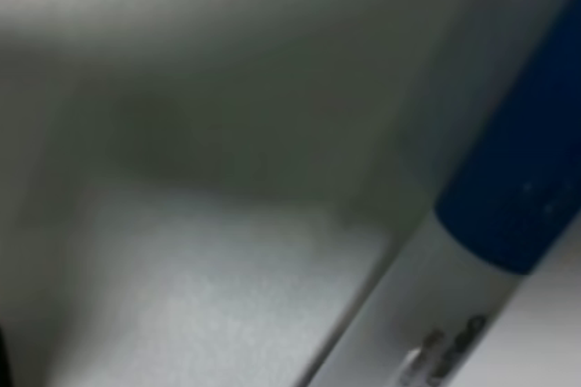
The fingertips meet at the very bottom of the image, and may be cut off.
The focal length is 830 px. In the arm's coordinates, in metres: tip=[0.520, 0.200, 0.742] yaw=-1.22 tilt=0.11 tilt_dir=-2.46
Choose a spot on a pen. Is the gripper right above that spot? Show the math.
Pen: pixel (476, 290)
Where the gripper would land: (340, 374)
Gap right in the picture ≈ 0.016 m
Gap up in the picture ≈ 0.023 m
Picture right, in the arm's axes = (cos(yaw), sin(yaw)) = (cos(-1.22), sin(-1.22)) = (0.344, -0.939)
Picture up, in the arm's axes = (-sin(yaw), cos(yaw)) = (0.939, 0.344)
Move = gap right * picture right + gap up * picture up = 0.016 * (0.344, -0.939) + 0.023 * (0.939, 0.344) = (0.027, -0.007) m
Target = tip + move = (0.520, 0.200) + (0.027, -0.007) = (0.547, 0.193) m
Distance to move = sqrt(0.027^2 + (-0.007)^2) = 0.028 m
Lined up (within 0.02 m)? 0.028 >= 0.02, so no
